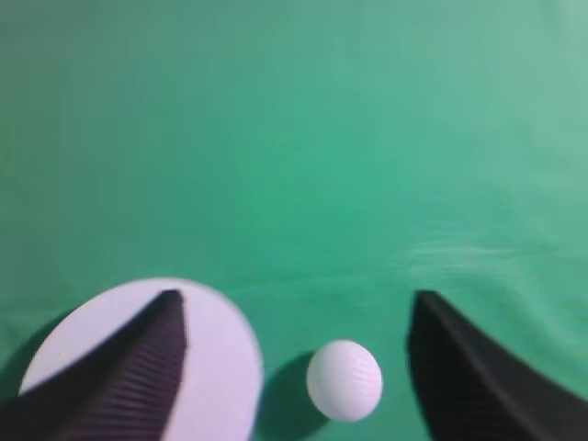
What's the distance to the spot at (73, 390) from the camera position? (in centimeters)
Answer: 7.1 cm
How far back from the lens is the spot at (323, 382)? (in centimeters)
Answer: 23.6 cm
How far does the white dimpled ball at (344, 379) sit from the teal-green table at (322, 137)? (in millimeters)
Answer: 137 mm
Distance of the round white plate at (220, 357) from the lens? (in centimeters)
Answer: 24.9 cm
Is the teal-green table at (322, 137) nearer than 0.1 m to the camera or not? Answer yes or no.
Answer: no
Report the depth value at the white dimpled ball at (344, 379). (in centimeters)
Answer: 23.3 cm
